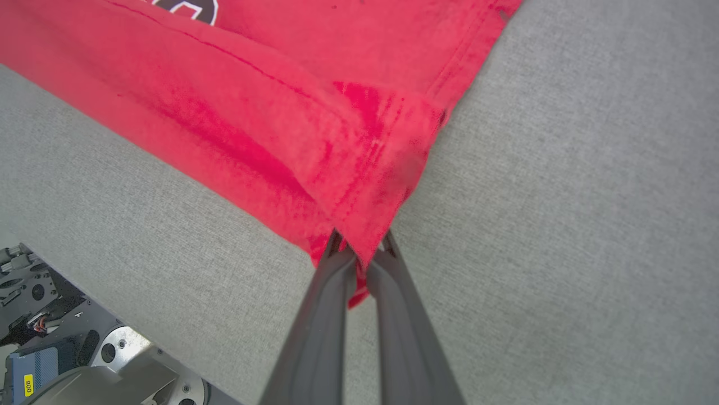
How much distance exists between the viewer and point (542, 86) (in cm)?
15.8

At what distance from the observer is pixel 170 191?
173 mm

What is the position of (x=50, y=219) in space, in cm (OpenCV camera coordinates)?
(-22.1, 1.5, 18.6)

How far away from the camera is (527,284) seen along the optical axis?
0.150 metres

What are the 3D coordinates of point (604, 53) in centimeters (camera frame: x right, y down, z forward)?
(15.1, -8.9, 16.0)

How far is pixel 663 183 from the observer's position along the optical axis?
150mm

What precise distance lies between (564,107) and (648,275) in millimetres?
106

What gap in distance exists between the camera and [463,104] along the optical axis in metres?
0.159

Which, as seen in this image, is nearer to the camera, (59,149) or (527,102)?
(527,102)

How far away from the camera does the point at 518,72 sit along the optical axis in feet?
0.525

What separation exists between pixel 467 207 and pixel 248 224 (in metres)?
0.129

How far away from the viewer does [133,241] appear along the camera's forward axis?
0.582 ft

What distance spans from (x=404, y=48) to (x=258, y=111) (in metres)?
0.093

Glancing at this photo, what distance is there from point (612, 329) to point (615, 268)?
34mm

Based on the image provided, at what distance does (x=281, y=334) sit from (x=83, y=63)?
232 mm

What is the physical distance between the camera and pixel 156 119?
173mm

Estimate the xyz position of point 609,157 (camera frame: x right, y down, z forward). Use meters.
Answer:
(0.145, -0.024, 0.153)

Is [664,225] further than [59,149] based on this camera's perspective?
No

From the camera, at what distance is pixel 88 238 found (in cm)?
18.3

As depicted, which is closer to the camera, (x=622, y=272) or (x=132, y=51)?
(x=622, y=272)

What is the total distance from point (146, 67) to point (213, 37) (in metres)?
0.054
